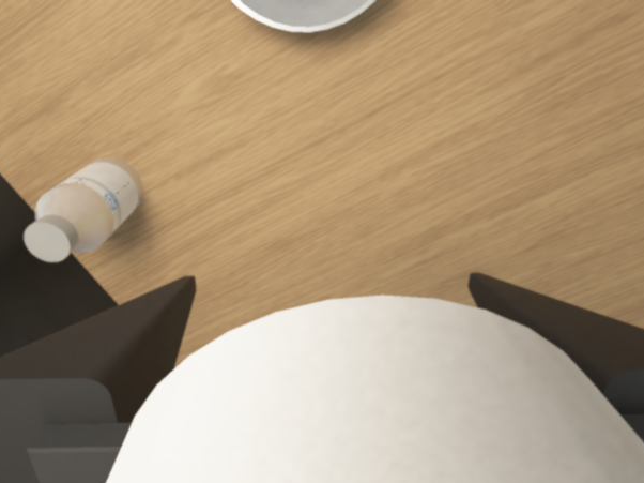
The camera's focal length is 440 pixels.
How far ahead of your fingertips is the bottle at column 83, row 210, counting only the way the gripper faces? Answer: 7.2 inches
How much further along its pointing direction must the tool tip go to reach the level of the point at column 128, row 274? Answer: 11.0 inches
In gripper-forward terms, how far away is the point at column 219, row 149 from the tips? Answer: 10.7 inches
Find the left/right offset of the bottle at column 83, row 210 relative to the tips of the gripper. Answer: 6.4 inches left
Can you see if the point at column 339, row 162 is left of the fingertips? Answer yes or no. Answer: No
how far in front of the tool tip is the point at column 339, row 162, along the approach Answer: 10.6 inches
